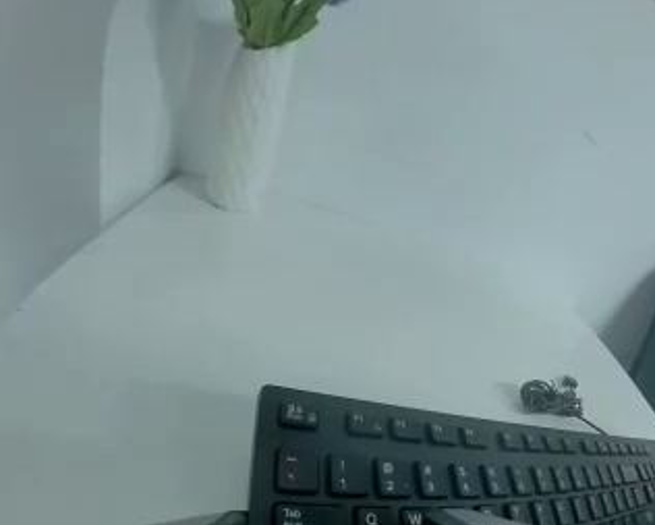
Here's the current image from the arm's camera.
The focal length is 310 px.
Tell me how far into the scene point x=156, y=283 sits, measured from the camera.
=> 21.5 cm
Which one is less deep in the scene, point x=494, y=137 or point x=189, y=291?
=> point x=189, y=291
What's the depth to point x=606, y=499?
=> 8.7 cm
